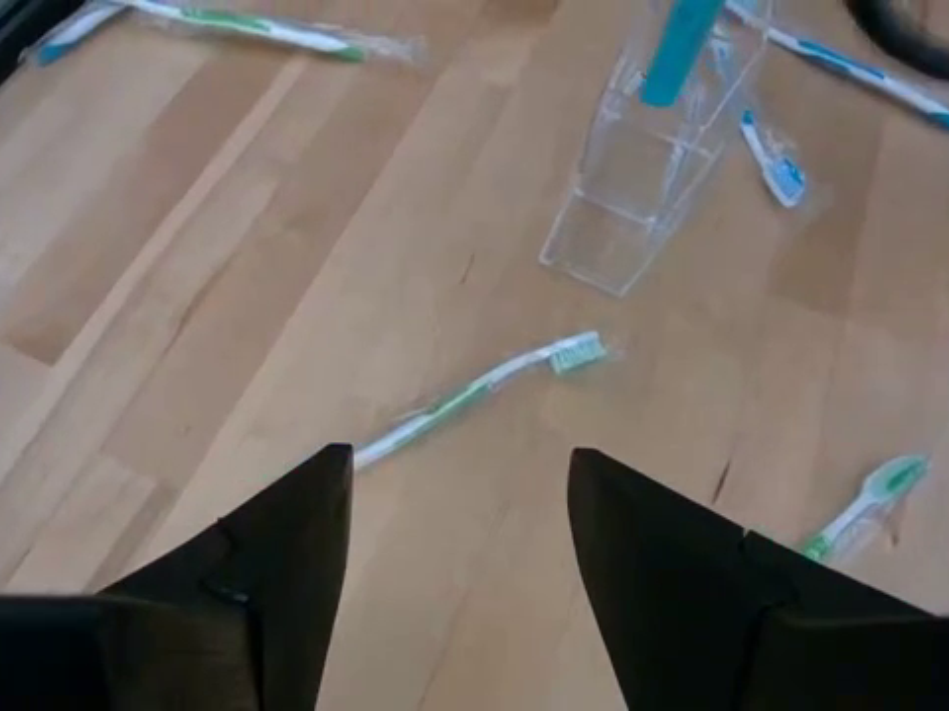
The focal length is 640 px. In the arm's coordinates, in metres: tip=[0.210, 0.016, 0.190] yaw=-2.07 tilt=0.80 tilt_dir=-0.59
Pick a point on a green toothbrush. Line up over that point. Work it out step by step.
Green toothbrush: pixel (888, 484)
Going straight down, the gripper lands at: (383, 594)
Gap right in the image ≈ 0.257 m
Gap up in the image ≈ 0.053 m
Image right, in the arm's axes = (cos(yaw), sin(yaw)) = (cos(-2.07), sin(-2.07)) = (-0.479, -0.878)
Image up, in the arm's axes = (-sin(yaw), cos(yaw)) = (0.878, -0.479)
Move = gap right · image right + gap up · image up = 0.257 · (-0.479, -0.878) + 0.053 · (0.878, -0.479) = (-0.077, -0.251) m
New position = tip + move = (0.210, 0.016) + (-0.077, -0.251) = (0.133, -0.235) m
Length of the move = √((-0.077)² + (-0.251)²) = 0.263 m
Lined up before the move (within 0.02 m)? 0.263 ≥ 0.02, so no
